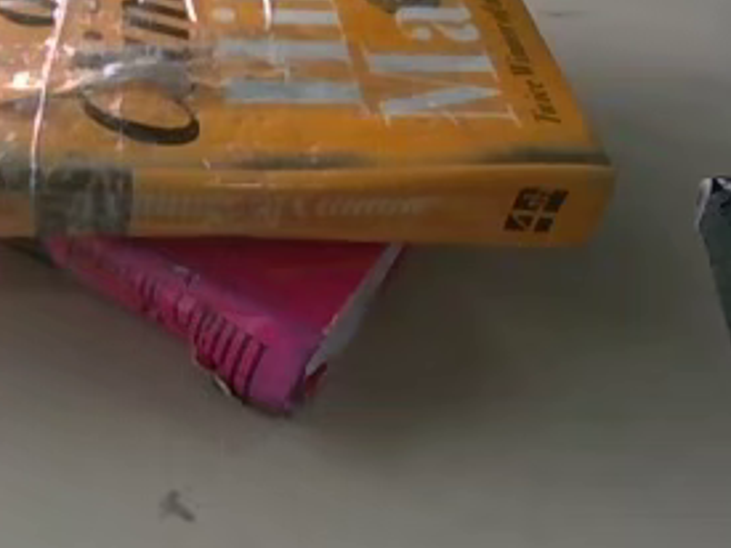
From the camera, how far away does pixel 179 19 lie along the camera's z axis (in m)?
0.274

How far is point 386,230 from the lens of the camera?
257mm

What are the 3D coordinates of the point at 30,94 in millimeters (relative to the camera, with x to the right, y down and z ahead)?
(-80, -43, 243)

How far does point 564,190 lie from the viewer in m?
0.261

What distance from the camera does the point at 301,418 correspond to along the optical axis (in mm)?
253

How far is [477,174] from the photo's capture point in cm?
25.3

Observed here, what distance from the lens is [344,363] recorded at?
270 millimetres

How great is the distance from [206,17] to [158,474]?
0.122m

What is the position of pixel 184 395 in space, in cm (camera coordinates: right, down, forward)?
(-4.3, 2.9, 25.1)

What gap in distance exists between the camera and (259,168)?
243mm

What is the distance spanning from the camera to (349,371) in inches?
10.57

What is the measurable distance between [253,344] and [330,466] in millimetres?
33

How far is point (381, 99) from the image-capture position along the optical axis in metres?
0.265

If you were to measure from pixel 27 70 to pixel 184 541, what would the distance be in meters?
0.118

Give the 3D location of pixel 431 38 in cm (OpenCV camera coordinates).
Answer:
(1.8, -6.5, 28.8)

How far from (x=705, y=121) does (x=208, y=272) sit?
8.89 inches
